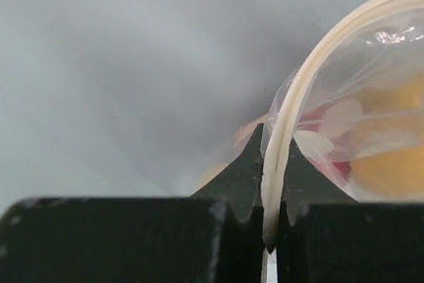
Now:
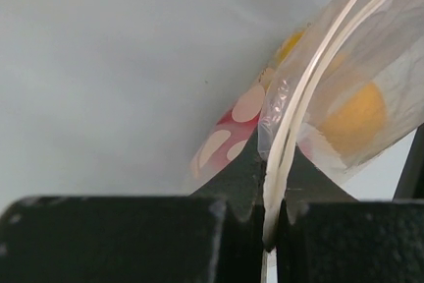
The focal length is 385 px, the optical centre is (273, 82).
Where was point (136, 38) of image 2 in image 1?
[207, 27]
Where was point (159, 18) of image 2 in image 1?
[234, 10]
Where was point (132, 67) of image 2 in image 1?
[196, 56]
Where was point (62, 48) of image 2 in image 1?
[131, 19]
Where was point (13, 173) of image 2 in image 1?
[59, 136]
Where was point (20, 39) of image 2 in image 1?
out of view
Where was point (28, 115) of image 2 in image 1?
[85, 81]
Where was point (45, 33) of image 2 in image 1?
out of view
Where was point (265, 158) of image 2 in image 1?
on the gripper
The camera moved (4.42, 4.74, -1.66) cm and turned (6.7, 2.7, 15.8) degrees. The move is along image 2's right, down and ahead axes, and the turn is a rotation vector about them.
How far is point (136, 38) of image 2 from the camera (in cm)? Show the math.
Match in image 1: (207, 27)
Lens distortion: small
Without the rotation = (207, 27) rotated by (-6.7, -2.7, -15.8) degrees = (182, 94)
Disparity in y = 94 − 38 = 56 px
Pixels from centre = 94 − 82 = 12 px
Depth = (focal length × move down − pixels from centre × move ahead) ÷ disparity = (385 × 4.74 − 12 × (-1.66)) ÷ 56 = (1824.9 − (-19.92)) ÷ 56 = 1844.82 ÷ 56 = 32.9 cm
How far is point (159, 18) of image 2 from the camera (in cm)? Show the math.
Match in image 1: (234, 10)
Lens distortion: small
Without the rotation = (234, 10) rotated by (-6.7, -2.7, -15.8) degrees = (204, 71)
Disparity in y = 71 − 18 = 53 px
Pixels from centre = 71 − 82 = -11 px
Depth = (focal length × move down − pixels from centre × move ahead) ÷ disparity = (385 × 4.74 − (-11) × (-1.66)) ÷ 53 = (1824.9 − 18.26) ÷ 53 = 1806.64 ÷ 53 = 34.1 cm
